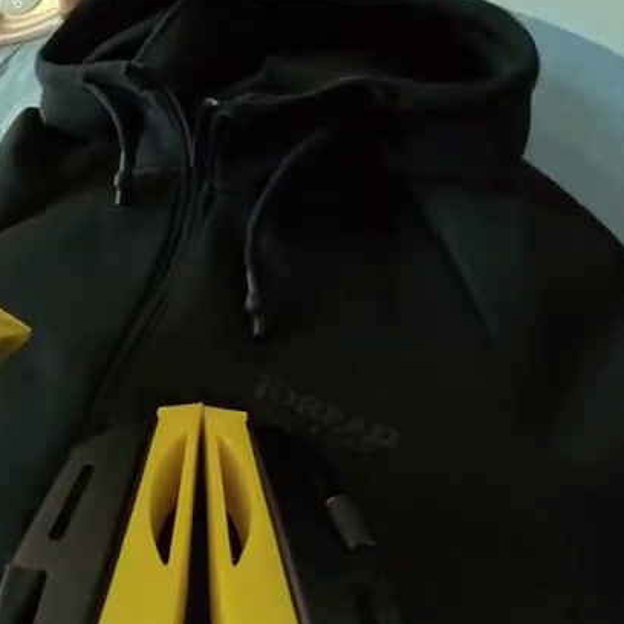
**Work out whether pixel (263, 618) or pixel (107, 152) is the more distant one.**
pixel (107, 152)

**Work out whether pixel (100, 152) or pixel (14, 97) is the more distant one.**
pixel (14, 97)

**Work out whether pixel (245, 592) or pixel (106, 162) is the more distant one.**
pixel (106, 162)

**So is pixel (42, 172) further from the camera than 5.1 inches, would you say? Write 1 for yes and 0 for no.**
1

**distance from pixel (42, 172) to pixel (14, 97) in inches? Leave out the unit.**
10.9

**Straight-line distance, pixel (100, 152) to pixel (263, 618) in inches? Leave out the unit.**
14.0

